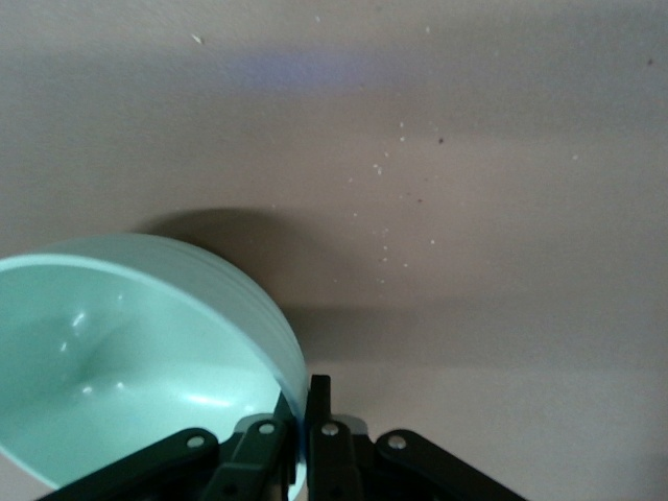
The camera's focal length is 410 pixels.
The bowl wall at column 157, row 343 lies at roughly 18 centimeters from the camera.
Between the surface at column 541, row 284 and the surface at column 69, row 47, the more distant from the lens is the surface at column 541, row 284.
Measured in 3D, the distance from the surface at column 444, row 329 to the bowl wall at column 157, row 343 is 13 centimeters.
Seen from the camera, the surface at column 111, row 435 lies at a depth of 17 centimeters.
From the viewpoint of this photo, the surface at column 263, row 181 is 15 centimeters away.
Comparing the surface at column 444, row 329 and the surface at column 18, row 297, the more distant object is the surface at column 444, row 329.
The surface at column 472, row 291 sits 17 centimeters from the camera.
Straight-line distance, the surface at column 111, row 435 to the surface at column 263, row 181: 13 centimeters.
